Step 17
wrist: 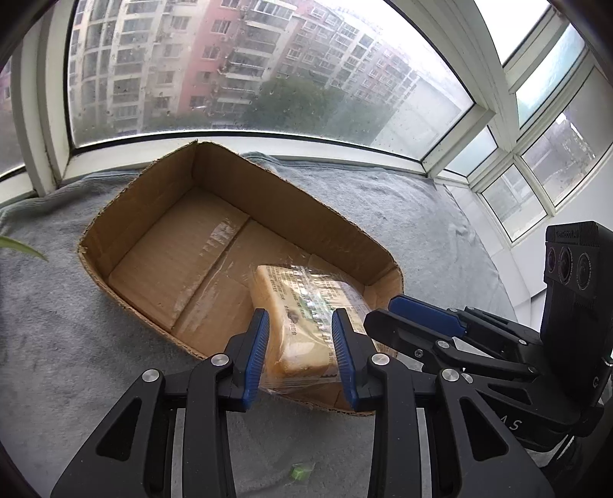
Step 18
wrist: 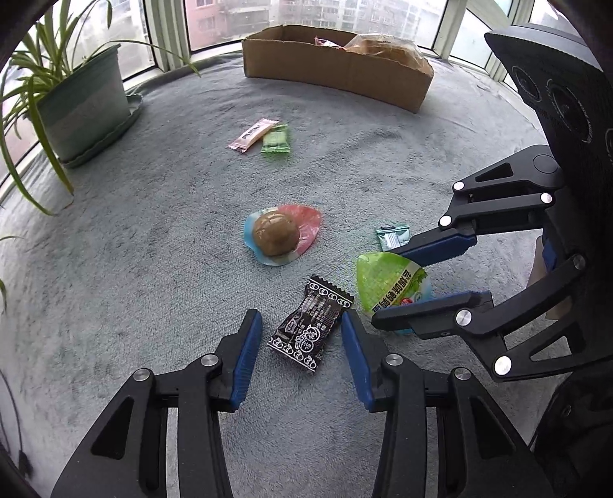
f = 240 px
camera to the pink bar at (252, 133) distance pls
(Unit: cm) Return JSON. {"answer_cm": 18.5}
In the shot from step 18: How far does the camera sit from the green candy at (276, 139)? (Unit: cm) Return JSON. {"answer_cm": 18.4}
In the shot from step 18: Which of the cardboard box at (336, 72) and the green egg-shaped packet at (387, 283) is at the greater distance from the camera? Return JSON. {"answer": "cardboard box"}
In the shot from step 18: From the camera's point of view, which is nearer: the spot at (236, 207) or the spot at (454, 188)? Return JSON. {"answer": "spot at (454, 188)"}
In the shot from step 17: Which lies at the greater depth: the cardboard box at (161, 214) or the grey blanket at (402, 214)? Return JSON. {"answer": "grey blanket"}
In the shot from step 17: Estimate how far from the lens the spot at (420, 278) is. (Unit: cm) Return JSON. {"answer_cm": 35.3}
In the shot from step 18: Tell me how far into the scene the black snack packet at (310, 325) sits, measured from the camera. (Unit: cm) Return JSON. {"answer_cm": 11.6}
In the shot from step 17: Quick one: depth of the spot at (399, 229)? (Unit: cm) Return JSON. {"answer_cm": 39.5}
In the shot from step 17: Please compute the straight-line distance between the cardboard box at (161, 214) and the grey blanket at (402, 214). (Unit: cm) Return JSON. {"answer_cm": 41.3}
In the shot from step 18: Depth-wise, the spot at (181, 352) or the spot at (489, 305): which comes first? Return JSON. {"answer": "spot at (489, 305)"}
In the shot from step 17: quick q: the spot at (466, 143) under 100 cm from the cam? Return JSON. {"answer": true}
